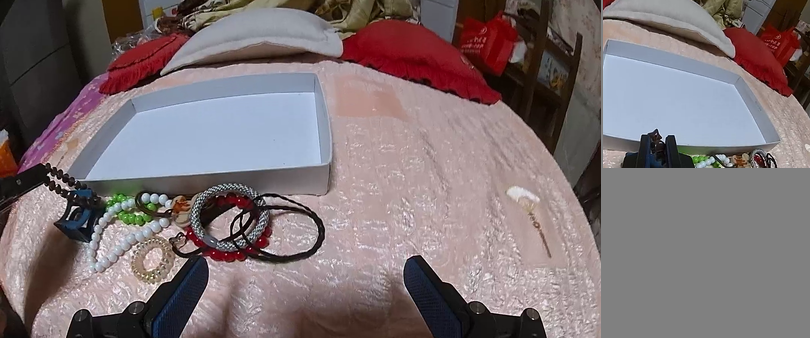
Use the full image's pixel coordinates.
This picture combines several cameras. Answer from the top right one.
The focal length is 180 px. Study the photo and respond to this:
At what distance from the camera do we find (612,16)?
1.301 ft

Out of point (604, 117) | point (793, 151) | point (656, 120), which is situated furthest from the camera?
point (793, 151)

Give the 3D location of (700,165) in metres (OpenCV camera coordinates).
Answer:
(-0.003, 0.100, 0.201)

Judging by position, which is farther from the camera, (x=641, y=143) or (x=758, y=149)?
(x=758, y=149)

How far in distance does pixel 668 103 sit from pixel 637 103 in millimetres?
52

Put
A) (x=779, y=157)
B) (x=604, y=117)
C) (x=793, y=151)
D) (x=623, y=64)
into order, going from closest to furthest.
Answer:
(x=604, y=117), (x=623, y=64), (x=779, y=157), (x=793, y=151)

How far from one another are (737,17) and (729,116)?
1049mm

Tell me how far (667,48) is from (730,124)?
0.247 metres

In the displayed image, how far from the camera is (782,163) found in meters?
0.325

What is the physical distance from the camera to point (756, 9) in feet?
4.387

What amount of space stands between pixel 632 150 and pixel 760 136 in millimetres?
273

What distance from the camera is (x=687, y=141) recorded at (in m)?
0.236

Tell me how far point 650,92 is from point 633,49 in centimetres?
10.1

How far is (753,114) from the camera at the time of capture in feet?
1.308

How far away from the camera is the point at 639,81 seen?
0.917ft

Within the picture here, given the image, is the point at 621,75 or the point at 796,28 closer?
the point at 621,75

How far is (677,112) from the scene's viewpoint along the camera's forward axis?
0.882 ft

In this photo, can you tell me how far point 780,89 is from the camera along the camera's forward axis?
67.4cm

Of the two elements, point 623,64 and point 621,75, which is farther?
point 623,64

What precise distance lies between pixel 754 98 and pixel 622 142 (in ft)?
1.070

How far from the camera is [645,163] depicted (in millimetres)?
81

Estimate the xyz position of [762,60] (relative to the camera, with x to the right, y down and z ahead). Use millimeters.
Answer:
(224, -94, 669)

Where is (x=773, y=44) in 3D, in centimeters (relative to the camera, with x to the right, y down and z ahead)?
(55.5, -31.9, 133.0)
